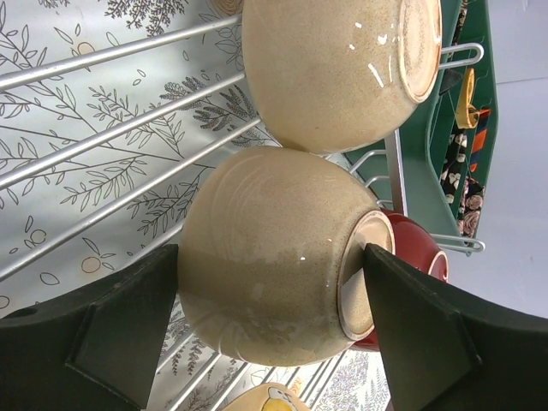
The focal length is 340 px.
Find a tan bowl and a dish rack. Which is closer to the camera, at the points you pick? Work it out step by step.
Tan bowl: pixel (280, 224), depth ~ 12.6 cm
Dish rack: pixel (312, 393), depth ~ 34.1 cm
Depths: 12.6 < 34.1
Answer: tan bowl
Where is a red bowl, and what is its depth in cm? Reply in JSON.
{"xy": [417, 248], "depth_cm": 21.8}
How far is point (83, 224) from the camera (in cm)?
15.4
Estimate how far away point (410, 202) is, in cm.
35.9
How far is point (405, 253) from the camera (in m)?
0.214
